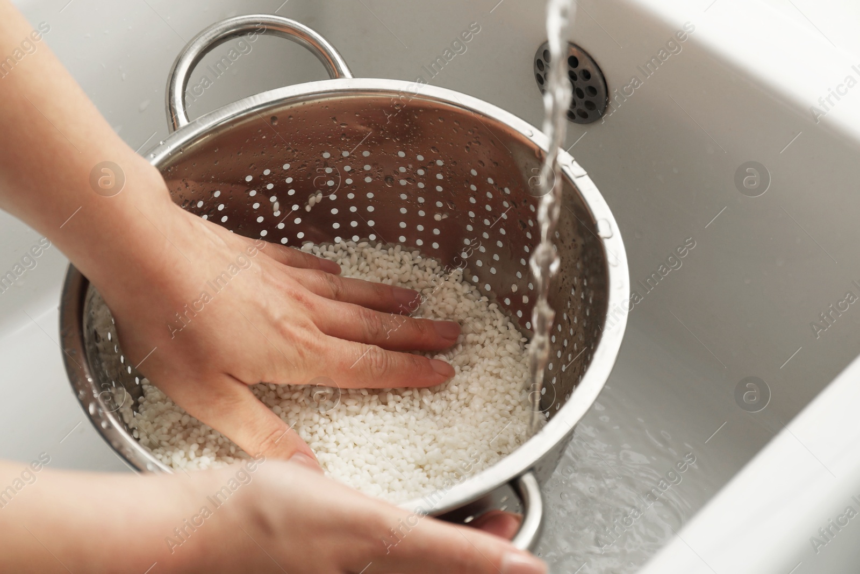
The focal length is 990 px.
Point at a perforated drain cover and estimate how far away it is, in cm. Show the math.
Location: (579, 81)
Edge pixels: (543, 43), (603, 113)
Apparent span = √((603 - 543)² + (113 - 43)²) = 92 px
Real span ≈ 4.5 cm
Distance from the camera = focal length × real span / apparent span = 990 × 4.5 / 92 = 48.4 cm
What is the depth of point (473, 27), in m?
0.508
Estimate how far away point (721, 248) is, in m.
0.471
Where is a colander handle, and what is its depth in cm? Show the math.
Location: (232, 33)
Edge pixels: (170, 74), (322, 36)
Apparent span = √((322 - 170)² + (74 - 36)²) = 157 px
Real span ≈ 6.8 cm
Distance from the camera = focal length × real span / apparent span = 990 × 6.8 / 157 = 42.9 cm
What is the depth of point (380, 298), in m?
0.481
